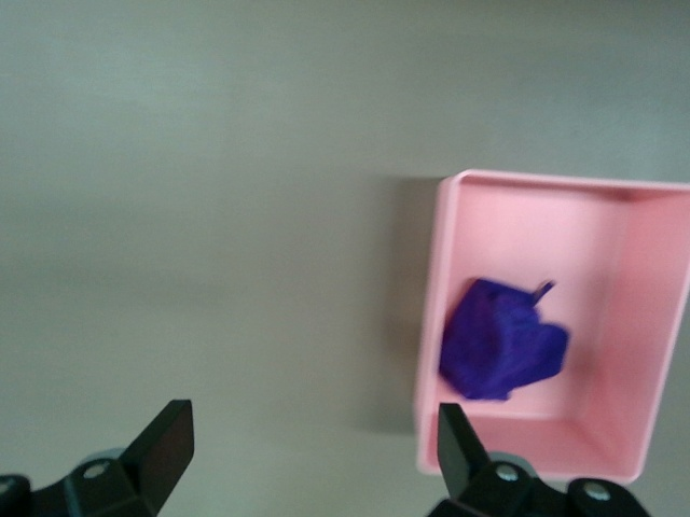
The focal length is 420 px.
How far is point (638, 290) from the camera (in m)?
0.463
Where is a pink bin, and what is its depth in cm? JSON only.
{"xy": [431, 323], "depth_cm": 45.3}
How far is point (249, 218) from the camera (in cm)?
48.9
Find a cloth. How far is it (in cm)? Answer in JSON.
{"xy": [504, 339], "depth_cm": 46.6}
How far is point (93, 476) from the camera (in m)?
0.102
